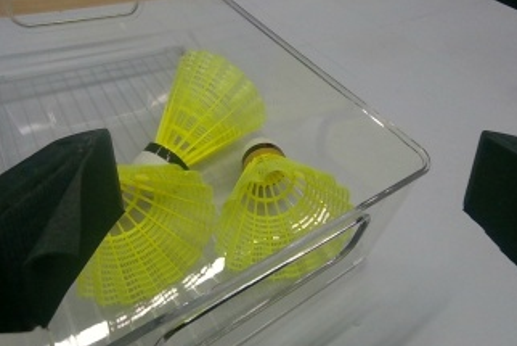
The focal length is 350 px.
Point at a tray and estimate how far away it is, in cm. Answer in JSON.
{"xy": [60, 57], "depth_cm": 28.4}
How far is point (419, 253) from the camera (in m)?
0.202
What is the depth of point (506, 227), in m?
0.080
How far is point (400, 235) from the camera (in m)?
0.209
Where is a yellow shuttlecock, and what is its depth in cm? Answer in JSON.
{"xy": [150, 250], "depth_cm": 17.1}
